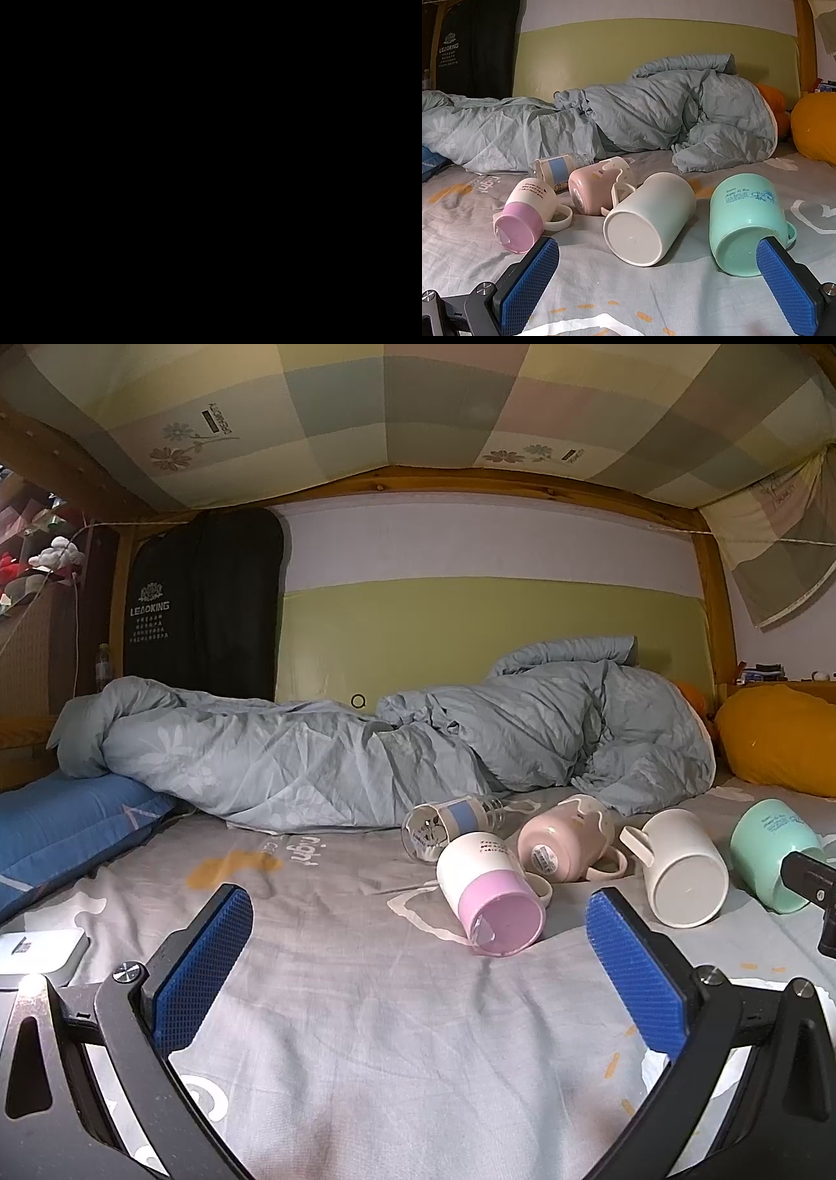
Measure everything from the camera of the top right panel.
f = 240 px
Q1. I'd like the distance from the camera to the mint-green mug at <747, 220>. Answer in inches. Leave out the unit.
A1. 7.5

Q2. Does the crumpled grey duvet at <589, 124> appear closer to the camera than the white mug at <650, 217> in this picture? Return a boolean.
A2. False

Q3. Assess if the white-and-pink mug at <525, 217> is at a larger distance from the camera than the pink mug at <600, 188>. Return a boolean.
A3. False

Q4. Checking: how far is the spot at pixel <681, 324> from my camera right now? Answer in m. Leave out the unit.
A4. 0.160

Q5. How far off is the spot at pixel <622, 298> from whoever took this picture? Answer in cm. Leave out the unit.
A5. 19.9

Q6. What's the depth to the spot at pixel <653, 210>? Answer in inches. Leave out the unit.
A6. 9.5

